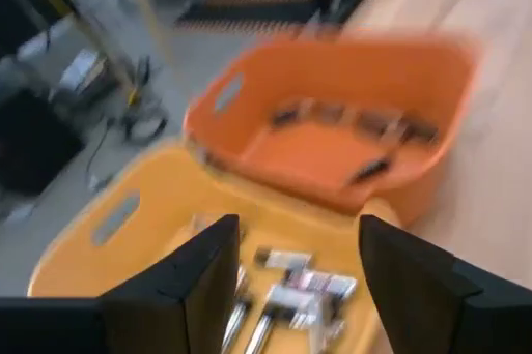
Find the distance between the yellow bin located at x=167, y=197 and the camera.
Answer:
27.7 cm
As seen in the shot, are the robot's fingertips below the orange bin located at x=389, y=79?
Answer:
yes
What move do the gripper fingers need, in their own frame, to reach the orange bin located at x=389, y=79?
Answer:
right 8.8 cm, up 3.2 cm, forward 20.5 cm
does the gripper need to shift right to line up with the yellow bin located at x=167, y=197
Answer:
no
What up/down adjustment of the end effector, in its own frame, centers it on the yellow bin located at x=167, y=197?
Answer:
down 5.9 cm
